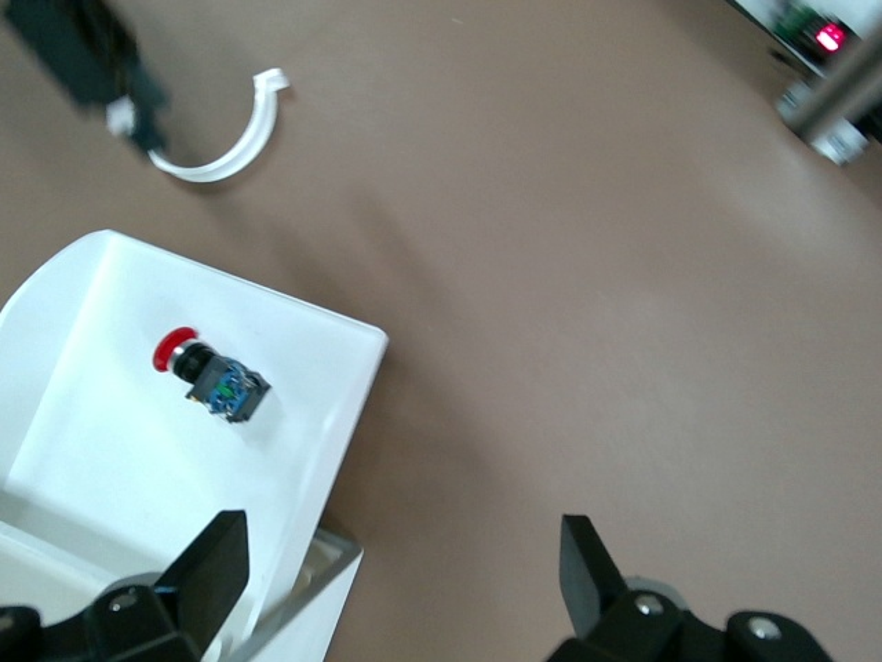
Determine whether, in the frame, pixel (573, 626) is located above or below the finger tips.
below
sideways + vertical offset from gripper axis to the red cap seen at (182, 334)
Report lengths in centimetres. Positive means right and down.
(-17.8, -3.3)
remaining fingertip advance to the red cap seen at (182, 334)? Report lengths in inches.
9.0
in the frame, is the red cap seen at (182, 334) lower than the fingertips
no
